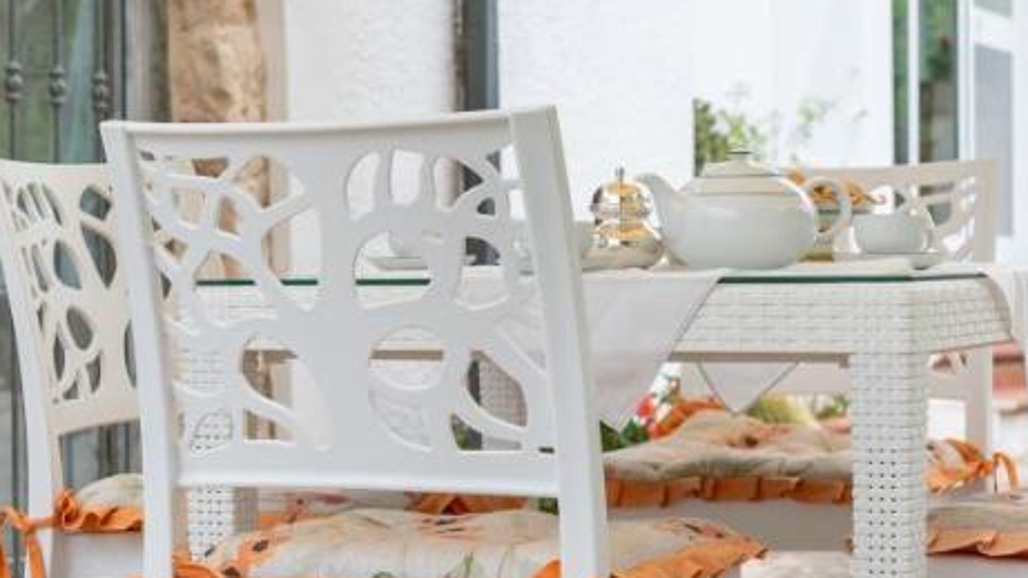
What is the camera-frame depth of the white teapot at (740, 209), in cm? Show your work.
Opposite edges: (654, 213), (817, 213)
Real span across the line of sight ≈ 18.0 cm
Span in the image = 817 − 654 = 163 px
Focal length ≈ 2660 px
Depth = focal length × real span / span in the image = 2660 × 18.0 / 163 = 293.7 cm
